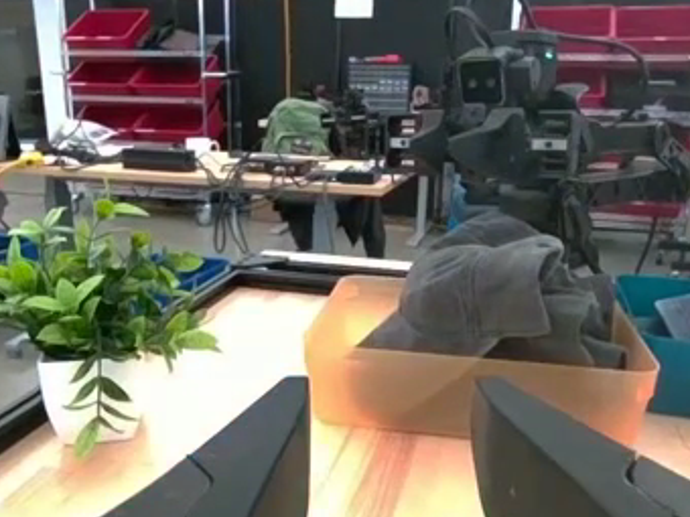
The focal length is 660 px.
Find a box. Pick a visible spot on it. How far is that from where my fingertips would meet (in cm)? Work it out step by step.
Where the fingertips would meet: at (395, 410), depth: about 11.0 cm
Box: at (390, 390), depth: about 48.4 cm
Ahead = object depth - fingertip depth = 48.4 - 11.0 = 37.4 cm
Right of the fingertips: about 3.1 cm
Down from the fingertips: about 5.0 cm
Distance = sqrt(ahead^2 + right^2 + down^2) = sqrt(37.4^2 + 3.1^2 + 5.0^2) = 37.9 cm
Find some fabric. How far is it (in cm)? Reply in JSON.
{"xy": [498, 303], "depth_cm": 45.5}
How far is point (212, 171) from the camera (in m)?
2.231
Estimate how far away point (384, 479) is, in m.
0.435
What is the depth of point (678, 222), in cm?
378.3
